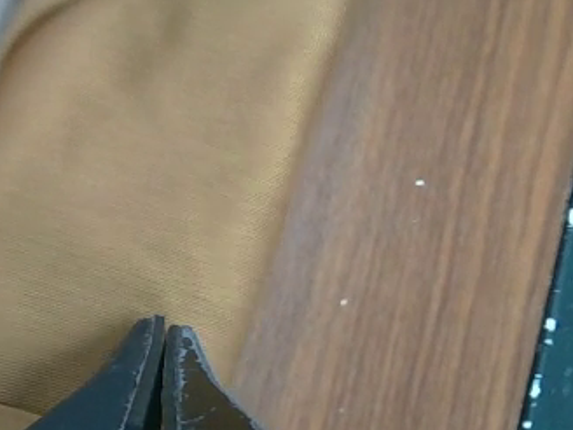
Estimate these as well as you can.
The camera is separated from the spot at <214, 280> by 0.175m.
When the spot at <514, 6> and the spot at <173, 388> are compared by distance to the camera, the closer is the spot at <173, 388>.
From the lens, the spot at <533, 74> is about 0.263m away.
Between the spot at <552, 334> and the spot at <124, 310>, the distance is 0.176m.
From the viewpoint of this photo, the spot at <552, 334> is 0.268m away.
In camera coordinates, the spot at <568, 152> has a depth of 0.273m.
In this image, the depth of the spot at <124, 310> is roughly 0.163m.
